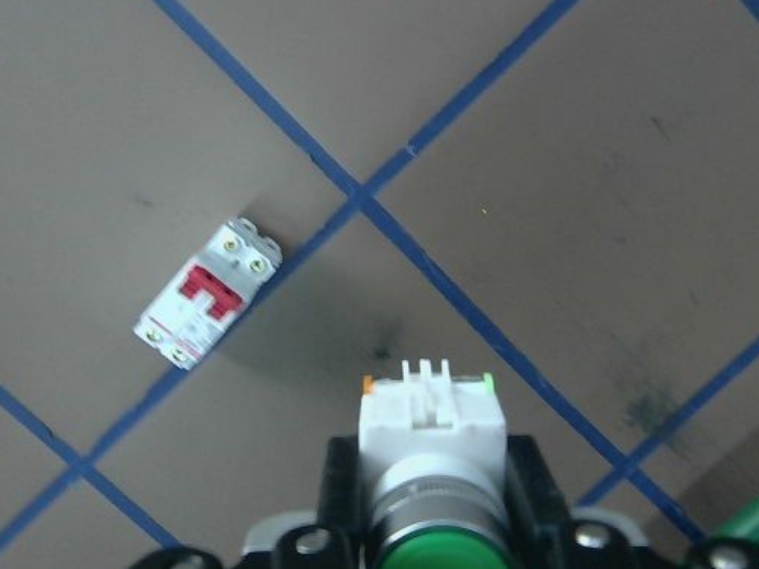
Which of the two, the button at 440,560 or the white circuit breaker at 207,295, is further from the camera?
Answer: The white circuit breaker
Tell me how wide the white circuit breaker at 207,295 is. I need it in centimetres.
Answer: 3.9 cm
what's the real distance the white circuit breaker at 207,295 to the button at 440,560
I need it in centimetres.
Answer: 27.7 cm
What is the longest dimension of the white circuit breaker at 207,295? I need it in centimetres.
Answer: 8.5 cm
